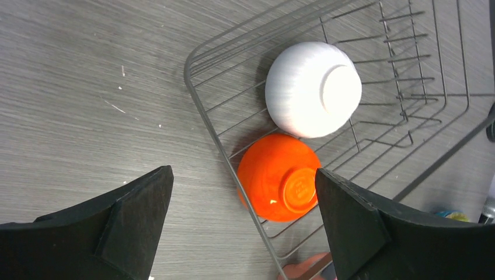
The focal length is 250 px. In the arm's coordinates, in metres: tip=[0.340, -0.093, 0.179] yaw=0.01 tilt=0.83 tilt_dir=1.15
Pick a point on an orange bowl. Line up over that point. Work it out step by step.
Orange bowl: pixel (279, 164)
Spot straight below the gripper: (184, 138)
Offset right in the picture ≈ 0.086 m
Offset up in the picture ≈ -0.025 m
Picture right, in the arm's axes = (cos(yaw), sin(yaw)) = (cos(0.01), sin(0.01)) = (1.000, 0.010)
Picture up, in the arm's axes = (-sin(yaw), cos(yaw)) = (-0.010, 1.000)
Move = offset right × picture right + offset up × picture up = 0.086 × (1.000, 0.010) + (-0.025) × (-0.010, 1.000) = (0.086, -0.024) m
New position = tip + move = (0.340, -0.093) + (0.086, -0.024) = (0.426, -0.117) m
Length of the move = √(0.086² + (-0.024)²) = 0.089 m
Lined up before moving (within 0.02 m)? 0.089 ≥ 0.02, so no
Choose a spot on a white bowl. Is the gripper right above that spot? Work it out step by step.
White bowl: pixel (313, 88)
Spot straight below the gripper: (184, 138)
Offset right in the picture ≈ 0.111 m
Offset up in the picture ≈ 0.056 m
Picture right, in the arm's axes = (cos(yaw), sin(yaw)) = (cos(0.01), sin(0.01)) = (1.000, 0.010)
Picture up, in the arm's axes = (-sin(yaw), cos(yaw)) = (-0.010, 1.000)
Move = offset right × picture right + offset up × picture up = 0.111 × (1.000, 0.010) + 0.056 × (-0.010, 1.000) = (0.110, 0.057) m
New position = tip + move = (0.340, -0.093) + (0.110, 0.057) = (0.450, -0.036) m
Length of the move = √(0.110² + 0.057²) = 0.124 m
Lined up (within 0.02 m)? 0.124 ≥ 0.02, so no
